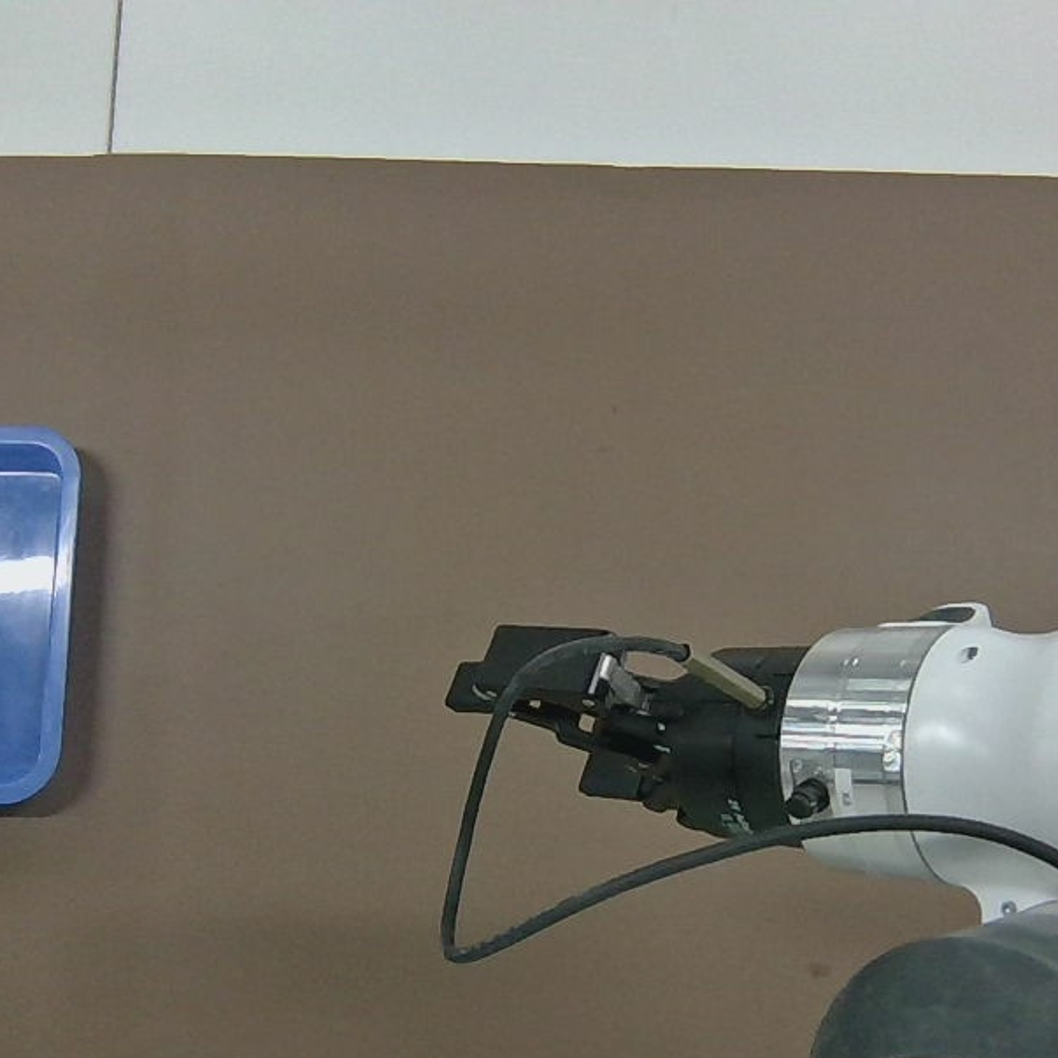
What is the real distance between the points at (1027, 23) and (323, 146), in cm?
56.8
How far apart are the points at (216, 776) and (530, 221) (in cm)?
48.1
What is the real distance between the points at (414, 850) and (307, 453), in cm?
30.4
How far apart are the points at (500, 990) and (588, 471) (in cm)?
38.2
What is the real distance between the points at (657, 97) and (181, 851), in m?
0.675
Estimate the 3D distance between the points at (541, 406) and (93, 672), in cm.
37.9
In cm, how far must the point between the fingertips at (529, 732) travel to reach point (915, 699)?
21.9
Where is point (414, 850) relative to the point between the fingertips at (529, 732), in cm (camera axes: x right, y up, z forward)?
-10.3, -11.0, 30.5
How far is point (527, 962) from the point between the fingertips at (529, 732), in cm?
35.1
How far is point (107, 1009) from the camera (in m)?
0.833
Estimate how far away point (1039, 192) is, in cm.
93.5
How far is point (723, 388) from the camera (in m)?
0.911
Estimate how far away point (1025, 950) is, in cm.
30.1
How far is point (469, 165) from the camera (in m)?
0.928
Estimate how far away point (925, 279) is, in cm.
92.6
